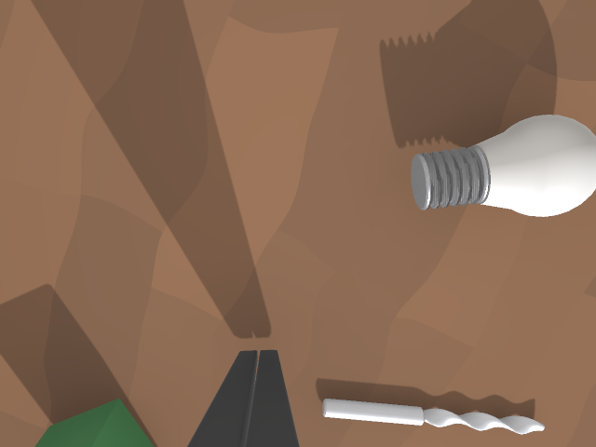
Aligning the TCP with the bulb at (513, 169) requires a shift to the right.
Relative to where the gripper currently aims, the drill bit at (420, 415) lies 6 cm to the right and 3 cm down.
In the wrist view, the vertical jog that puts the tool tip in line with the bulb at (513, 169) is 7 cm up.
